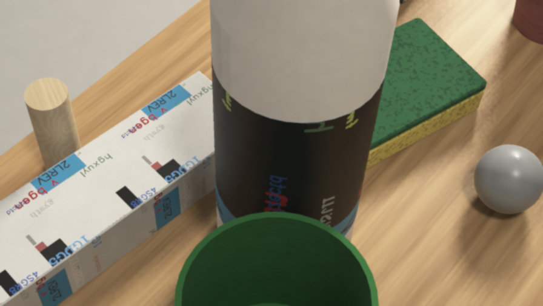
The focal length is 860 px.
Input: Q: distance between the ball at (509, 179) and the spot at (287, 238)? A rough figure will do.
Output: 0.14 metres
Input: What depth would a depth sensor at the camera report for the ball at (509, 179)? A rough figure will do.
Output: 0.48 metres
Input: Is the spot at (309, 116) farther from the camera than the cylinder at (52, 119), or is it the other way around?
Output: the cylinder at (52, 119)
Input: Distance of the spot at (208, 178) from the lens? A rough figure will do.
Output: 0.50 metres
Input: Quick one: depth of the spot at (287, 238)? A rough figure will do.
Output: 0.41 metres
